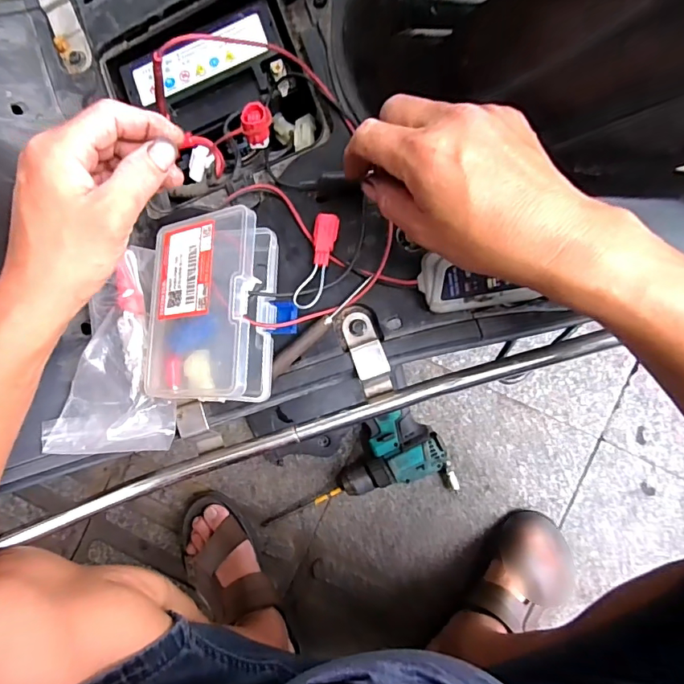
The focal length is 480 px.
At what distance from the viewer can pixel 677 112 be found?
0.294 metres

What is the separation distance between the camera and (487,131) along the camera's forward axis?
0.875ft

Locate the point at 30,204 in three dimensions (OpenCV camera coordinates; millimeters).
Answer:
(-166, -72, 237)

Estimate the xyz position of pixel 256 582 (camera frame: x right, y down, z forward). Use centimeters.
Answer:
(-11.3, 31.2, 59.0)

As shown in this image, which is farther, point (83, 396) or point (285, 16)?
point (285, 16)

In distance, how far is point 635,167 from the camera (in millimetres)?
330

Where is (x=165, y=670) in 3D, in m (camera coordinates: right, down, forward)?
(-0.120, 0.224, 0.298)

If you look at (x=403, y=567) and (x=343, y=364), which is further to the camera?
(x=403, y=567)

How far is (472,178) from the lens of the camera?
0.855 ft

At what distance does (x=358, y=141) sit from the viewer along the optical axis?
290mm

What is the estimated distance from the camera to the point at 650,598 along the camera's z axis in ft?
1.349

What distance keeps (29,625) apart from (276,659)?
0.716ft

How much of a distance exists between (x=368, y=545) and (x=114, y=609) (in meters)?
0.428

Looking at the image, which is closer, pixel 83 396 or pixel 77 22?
pixel 83 396

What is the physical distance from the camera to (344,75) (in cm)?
38.7

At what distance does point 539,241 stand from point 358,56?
0.701 ft

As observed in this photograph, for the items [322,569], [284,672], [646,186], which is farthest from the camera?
[322,569]

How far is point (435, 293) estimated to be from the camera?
0.361 metres

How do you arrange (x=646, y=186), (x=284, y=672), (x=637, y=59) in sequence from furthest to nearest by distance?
1. (x=284, y=672)
2. (x=646, y=186)
3. (x=637, y=59)

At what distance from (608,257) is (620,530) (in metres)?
0.610

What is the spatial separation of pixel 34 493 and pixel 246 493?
1.010 feet

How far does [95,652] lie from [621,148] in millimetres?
448

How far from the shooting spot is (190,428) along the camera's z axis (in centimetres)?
37.7
